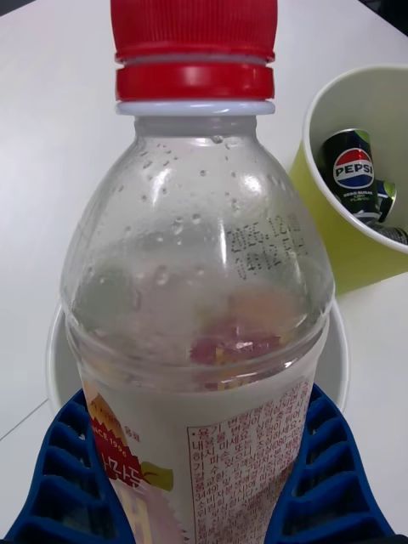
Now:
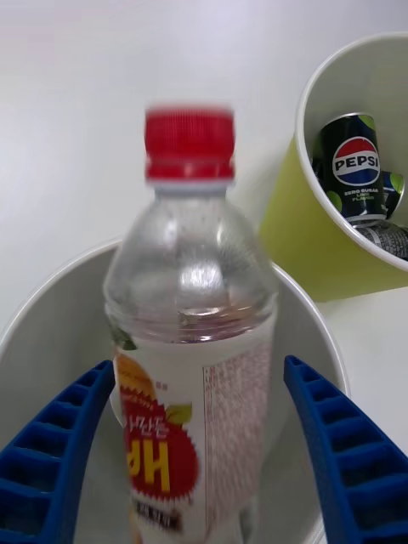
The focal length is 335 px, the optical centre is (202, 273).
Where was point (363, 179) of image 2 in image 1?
[359, 183]
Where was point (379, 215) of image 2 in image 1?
[374, 213]
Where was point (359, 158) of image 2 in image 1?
[356, 166]
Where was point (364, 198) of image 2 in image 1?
[360, 199]
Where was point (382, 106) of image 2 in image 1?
[375, 124]
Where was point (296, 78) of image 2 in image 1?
[301, 102]
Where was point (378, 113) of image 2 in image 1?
[372, 129]
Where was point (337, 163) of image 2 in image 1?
[337, 170]
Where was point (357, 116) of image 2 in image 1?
[354, 131]
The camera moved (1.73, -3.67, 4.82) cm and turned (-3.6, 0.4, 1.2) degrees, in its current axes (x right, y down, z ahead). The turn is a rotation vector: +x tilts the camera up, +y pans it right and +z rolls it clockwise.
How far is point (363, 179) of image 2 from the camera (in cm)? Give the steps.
In image 1: (359, 183)
Lens distortion: small
With the camera's turn undone = (359, 183) rotated by (3.6, -0.4, -1.2) degrees = (357, 157)
Shift in y = 157 - 179 = -22 px
Pixels from centre = 157 - 273 = -116 px
Depth = (focal length * move down - pixels from centre * move ahead) / shift = (335 * (-3.67) - (-116) * 4.82) / (-22) = (-1229.45 - (-559.12)) / (-22) = -670.33 / (-22) = 30.5 cm
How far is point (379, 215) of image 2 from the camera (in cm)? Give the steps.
In image 1: (374, 213)
Lens distortion: small
With the camera's turn undone = (374, 213) rotated by (3.6, -0.4, -1.2) degrees = (372, 188)
Shift in y = 188 - 215 = -27 px
Pixels from centre = 188 - 273 = -85 px
Depth = (focal length * move down - pixels from centre * move ahead) / shift = (335 * (-3.67) - (-85) * 4.82) / (-27) = (-1229.45 - (-409.7)) / (-27) = -819.75 / (-27) = 30.4 cm
